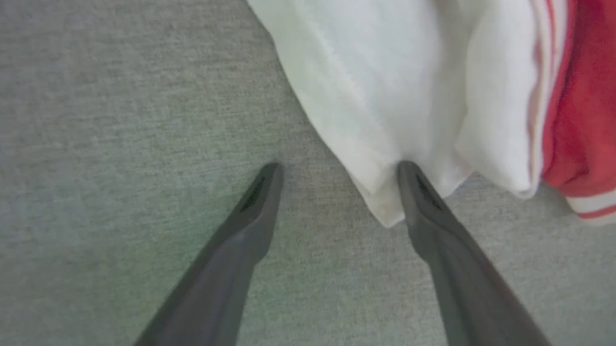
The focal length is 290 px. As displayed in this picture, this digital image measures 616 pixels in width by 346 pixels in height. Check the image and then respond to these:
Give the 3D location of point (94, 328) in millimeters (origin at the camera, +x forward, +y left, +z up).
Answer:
(108, 75, -55)

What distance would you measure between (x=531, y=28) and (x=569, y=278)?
11.7 cm

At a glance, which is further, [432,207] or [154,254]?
[154,254]

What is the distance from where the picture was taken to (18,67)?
8.1 centimetres

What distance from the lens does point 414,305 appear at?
116mm

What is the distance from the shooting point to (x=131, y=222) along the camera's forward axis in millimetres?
96

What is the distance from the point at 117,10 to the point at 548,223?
0.538 ft

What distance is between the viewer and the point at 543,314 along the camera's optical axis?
0.124 meters

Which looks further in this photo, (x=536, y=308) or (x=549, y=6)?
(x=536, y=308)

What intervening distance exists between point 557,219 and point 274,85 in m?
0.121

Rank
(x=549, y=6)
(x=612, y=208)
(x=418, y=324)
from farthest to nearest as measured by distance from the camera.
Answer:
(x=418, y=324)
(x=612, y=208)
(x=549, y=6)

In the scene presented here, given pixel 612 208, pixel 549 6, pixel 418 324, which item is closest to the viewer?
pixel 549 6

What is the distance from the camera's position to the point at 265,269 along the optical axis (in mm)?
105

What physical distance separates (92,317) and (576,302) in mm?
197

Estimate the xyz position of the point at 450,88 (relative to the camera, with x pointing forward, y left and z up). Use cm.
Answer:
(8.3, -4.3, 2.6)

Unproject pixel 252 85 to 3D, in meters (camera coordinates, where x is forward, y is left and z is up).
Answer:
(0.085, 0.016, 0.026)

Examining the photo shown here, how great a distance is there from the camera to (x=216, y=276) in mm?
68

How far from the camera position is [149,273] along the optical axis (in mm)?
102

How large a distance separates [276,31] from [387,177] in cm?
5.7

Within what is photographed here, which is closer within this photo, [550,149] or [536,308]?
[550,149]

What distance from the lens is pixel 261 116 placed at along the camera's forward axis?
0.289 ft

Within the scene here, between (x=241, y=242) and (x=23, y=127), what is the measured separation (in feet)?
0.241

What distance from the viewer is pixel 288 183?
95 millimetres
